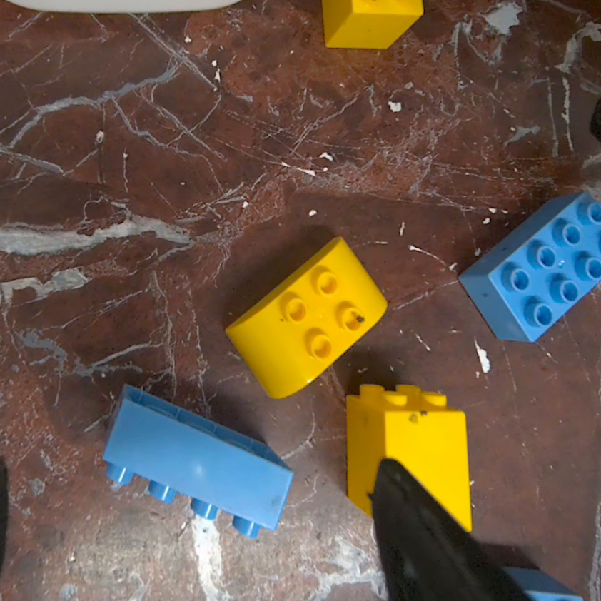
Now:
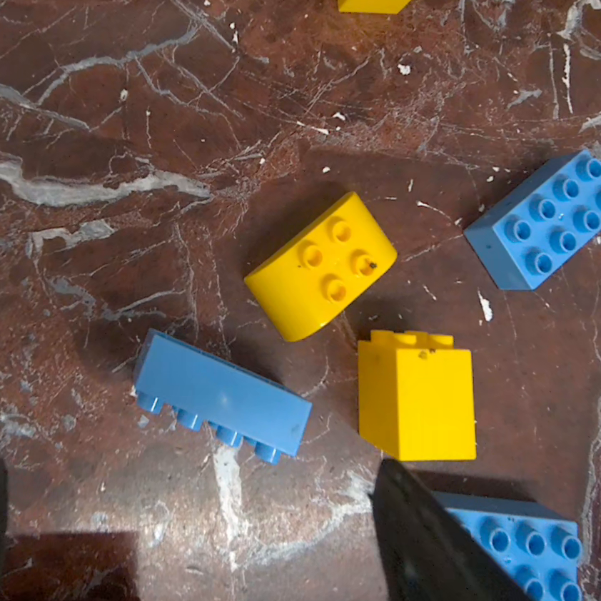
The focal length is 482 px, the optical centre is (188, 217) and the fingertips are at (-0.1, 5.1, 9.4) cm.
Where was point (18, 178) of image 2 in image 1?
out of view
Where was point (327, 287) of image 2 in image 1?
[312, 342]
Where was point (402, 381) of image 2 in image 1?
[390, 445]
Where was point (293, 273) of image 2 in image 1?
[276, 326]
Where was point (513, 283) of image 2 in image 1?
[512, 333]
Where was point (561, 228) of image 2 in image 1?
[561, 276]
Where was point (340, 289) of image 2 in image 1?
[325, 344]
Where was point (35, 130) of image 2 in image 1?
[6, 175]
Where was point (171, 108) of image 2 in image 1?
[149, 150]
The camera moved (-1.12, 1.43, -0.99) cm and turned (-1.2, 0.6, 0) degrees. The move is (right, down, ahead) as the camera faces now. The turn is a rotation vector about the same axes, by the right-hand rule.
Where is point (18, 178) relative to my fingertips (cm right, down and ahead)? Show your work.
In image 1: out of view, so can't triangulate
Depth by eye: about 20.4 cm
Right of the camera: about -7.2 cm
Down from the camera: about -1.5 cm
Offset = (right, down, depth) - fingertips = (-7.2, -1.5, 20.4) - (-0.1, 5.1, 9.4) = (-7.1, -6.6, 11.0) cm
If I closed now, would that point be between the fingertips? no
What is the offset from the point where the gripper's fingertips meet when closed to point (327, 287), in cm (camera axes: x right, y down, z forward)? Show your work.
In image 1: (312, 342)
Lens distortion: small, but non-square pixels can throw off triangulation
Depth by eye: about 19.5 cm
Right of the camera: about 5.7 cm
Down from the camera: about 2.7 cm
Offset = (right, down, depth) - fingertips = (5.7, 2.7, 19.5) - (-0.1, 5.1, 9.4) = (5.8, -2.4, 10.1) cm
If I closed now, would that point be between the fingertips? no
